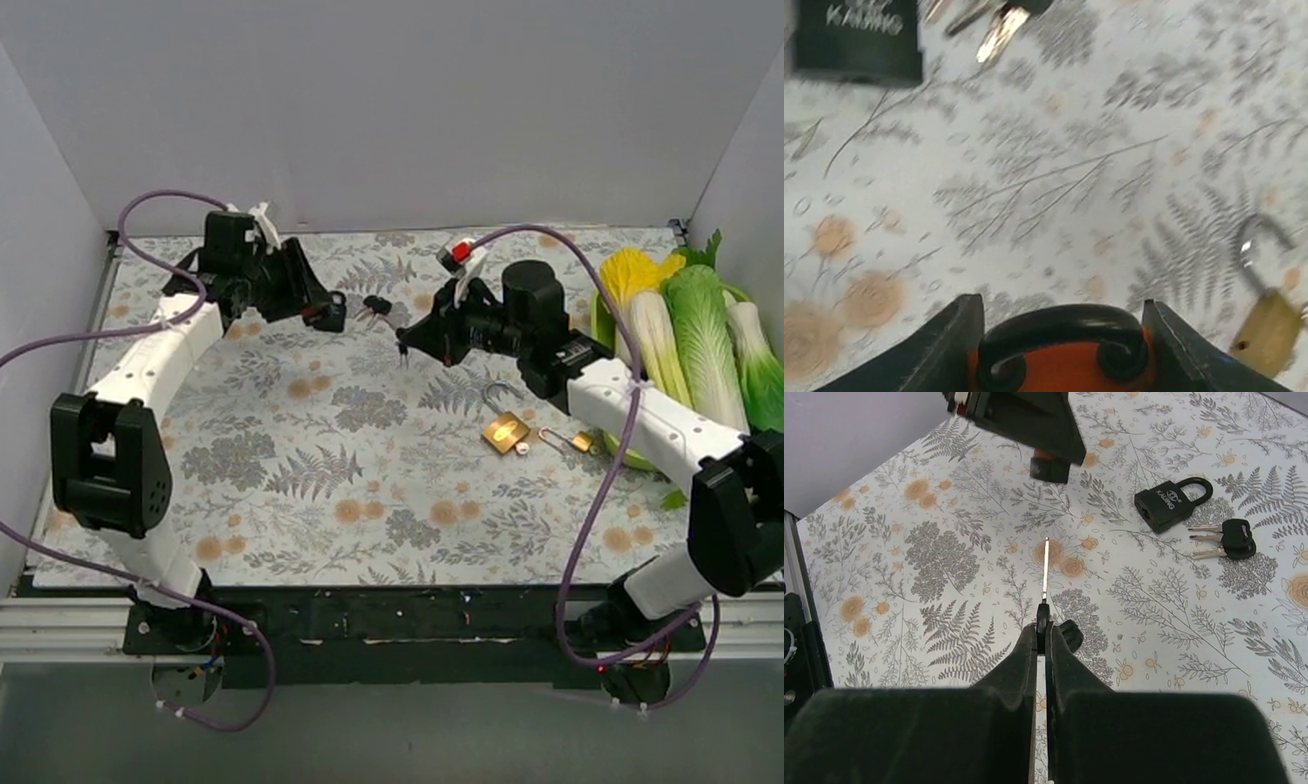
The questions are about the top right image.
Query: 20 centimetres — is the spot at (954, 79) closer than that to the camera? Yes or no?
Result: No
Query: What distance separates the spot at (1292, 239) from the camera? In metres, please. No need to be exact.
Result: 0.47 metres
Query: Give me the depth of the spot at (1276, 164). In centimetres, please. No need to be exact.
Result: 45 centimetres
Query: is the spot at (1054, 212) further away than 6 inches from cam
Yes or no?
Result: Yes
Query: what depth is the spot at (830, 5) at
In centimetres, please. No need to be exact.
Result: 25 centimetres
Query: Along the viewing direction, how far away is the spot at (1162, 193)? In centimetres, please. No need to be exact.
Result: 39 centimetres
